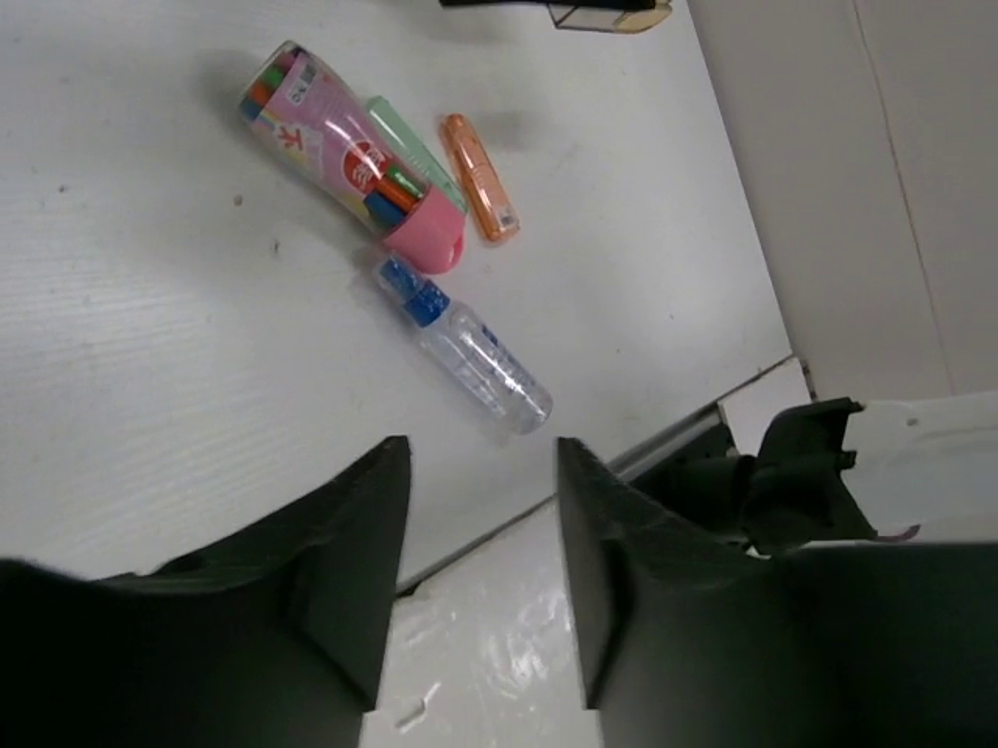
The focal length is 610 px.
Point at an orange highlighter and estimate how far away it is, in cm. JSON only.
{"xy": [493, 211], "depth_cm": 39.0}
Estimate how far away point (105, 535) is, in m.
0.23
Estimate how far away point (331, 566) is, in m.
0.08
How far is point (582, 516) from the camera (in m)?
0.10
